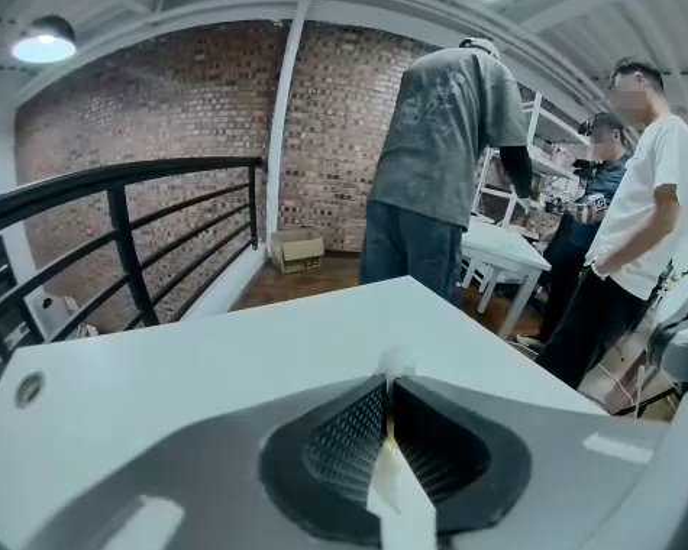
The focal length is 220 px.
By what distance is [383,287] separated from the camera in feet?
1.474

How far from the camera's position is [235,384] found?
0.232 m

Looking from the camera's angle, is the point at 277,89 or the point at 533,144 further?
the point at 277,89

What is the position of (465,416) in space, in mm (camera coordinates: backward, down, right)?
(-63, 52, 42)

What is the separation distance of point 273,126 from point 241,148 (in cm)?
42.8

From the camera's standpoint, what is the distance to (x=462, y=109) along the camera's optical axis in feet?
1.576

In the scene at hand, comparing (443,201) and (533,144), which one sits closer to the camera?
(443,201)

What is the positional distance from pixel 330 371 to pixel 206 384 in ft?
0.482

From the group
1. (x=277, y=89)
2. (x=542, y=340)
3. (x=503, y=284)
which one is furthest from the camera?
(x=503, y=284)

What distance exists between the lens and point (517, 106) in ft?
1.456

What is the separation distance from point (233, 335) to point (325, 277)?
5.847ft

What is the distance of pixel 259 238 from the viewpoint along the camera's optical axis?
235.3cm

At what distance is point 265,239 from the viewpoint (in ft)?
7.722

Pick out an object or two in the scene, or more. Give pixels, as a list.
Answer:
- small white crumpled tissue wad (394, 365)

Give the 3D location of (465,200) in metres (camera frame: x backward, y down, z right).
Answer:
(-0.581, -0.233, 0.365)

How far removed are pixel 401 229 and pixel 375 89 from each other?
6.240ft

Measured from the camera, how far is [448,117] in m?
0.503

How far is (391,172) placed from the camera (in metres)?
0.630
